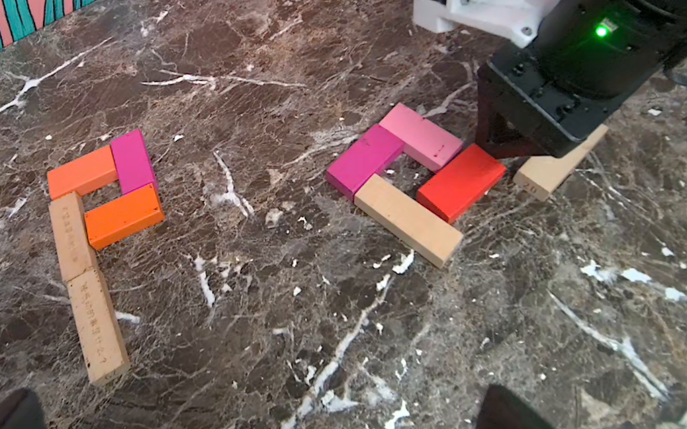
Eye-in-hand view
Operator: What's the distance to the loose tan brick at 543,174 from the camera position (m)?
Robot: Approximately 0.357m.
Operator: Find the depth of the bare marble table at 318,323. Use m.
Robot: Approximately 0.319m.
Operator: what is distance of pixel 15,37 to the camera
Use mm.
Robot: Approximately 475mm.
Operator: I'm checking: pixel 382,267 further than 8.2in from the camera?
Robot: Yes.
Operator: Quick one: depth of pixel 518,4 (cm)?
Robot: Approximately 29.1cm.
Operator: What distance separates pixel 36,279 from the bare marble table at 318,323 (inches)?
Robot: Approximately 8.9in.
